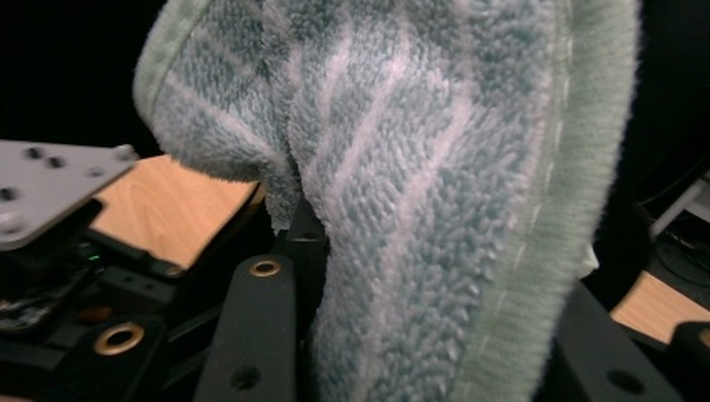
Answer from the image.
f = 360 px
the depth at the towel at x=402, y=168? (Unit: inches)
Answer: 2.6
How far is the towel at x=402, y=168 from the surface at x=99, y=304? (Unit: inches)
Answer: 7.1
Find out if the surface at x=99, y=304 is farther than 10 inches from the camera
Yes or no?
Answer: No.
